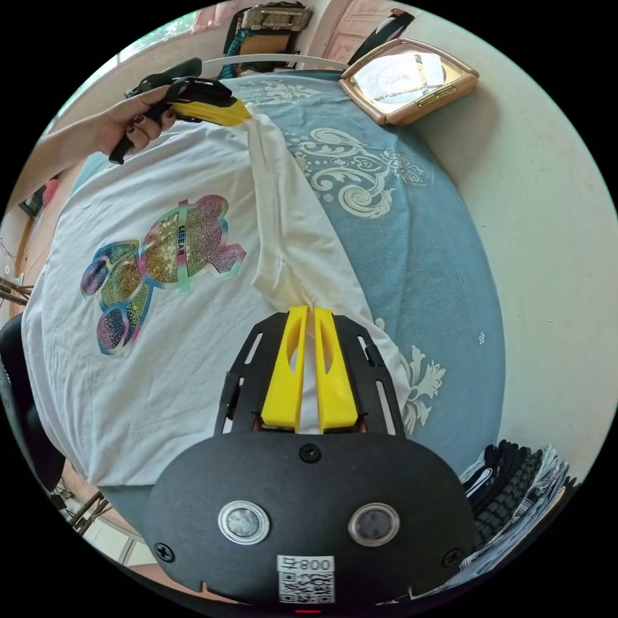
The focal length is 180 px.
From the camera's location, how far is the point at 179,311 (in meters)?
0.19

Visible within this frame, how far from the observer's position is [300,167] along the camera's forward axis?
9.65 inches

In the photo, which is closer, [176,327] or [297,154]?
[176,327]

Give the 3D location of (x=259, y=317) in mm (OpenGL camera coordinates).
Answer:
(-62, -4, -208)

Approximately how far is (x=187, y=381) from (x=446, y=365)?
0.41m

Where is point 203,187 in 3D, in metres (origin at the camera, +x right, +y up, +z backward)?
(-0.169, 0.197, -0.207)

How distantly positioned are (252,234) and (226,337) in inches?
5.36

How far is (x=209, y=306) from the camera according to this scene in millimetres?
198

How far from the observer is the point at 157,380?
170 millimetres

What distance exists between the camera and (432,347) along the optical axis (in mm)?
261

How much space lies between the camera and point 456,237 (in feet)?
1.02

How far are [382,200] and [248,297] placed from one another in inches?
11.09

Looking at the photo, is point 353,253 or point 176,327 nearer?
point 176,327

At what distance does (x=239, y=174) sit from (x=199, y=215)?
0.09 meters

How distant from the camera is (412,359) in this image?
25.0cm

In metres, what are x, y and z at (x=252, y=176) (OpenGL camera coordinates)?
(-0.095, 0.217, -0.225)

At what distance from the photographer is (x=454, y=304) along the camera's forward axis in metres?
0.28

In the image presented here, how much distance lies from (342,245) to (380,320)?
0.12 metres

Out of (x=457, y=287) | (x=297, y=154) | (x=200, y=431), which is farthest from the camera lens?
(x=457, y=287)

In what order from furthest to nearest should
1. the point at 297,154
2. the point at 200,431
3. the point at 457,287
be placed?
the point at 457,287 > the point at 297,154 > the point at 200,431

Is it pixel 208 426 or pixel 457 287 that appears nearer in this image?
pixel 208 426

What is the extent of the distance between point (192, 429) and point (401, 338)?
317 millimetres

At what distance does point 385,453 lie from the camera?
0.04 meters
